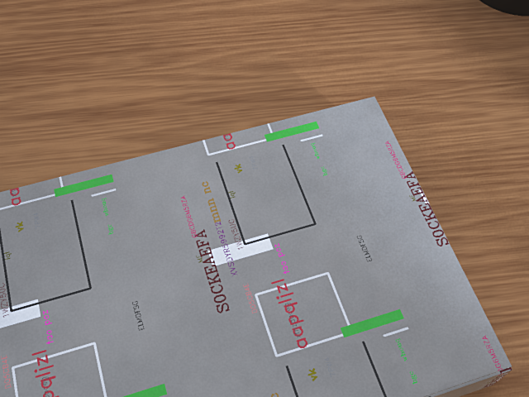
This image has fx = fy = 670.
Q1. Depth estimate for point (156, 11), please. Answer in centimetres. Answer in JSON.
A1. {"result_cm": 36.1}

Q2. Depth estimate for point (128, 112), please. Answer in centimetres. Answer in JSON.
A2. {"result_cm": 32.7}

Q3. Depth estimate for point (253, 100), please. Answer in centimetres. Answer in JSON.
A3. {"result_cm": 33.3}

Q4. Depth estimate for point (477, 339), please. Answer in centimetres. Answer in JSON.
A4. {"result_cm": 25.0}

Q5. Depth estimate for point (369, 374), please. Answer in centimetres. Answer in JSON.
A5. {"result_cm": 24.2}

